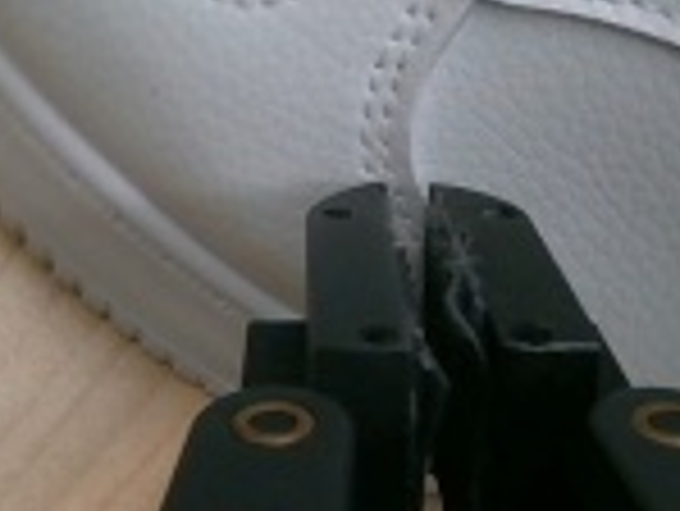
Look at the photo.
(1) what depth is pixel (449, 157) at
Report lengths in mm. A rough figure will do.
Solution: Pixel (449, 157) sits about 115mm away.
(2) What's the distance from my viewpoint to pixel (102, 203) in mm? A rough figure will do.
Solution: That's 121mm.
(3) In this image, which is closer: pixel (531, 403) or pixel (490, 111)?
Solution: Pixel (531, 403), by the look of it.
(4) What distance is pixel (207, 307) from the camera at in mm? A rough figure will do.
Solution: Pixel (207, 307) sits about 122mm away.
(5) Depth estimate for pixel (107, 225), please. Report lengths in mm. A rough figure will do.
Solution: That's 123mm.
